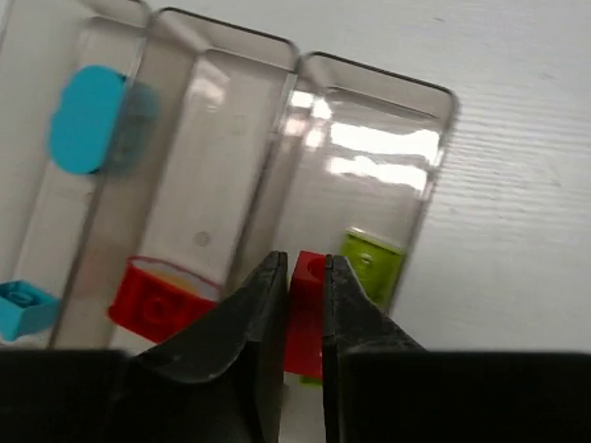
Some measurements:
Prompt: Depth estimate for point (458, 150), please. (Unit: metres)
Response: 0.290

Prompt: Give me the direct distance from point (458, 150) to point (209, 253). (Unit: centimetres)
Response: 15.9

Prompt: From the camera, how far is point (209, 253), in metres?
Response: 0.318

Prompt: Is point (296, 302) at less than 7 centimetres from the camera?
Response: No

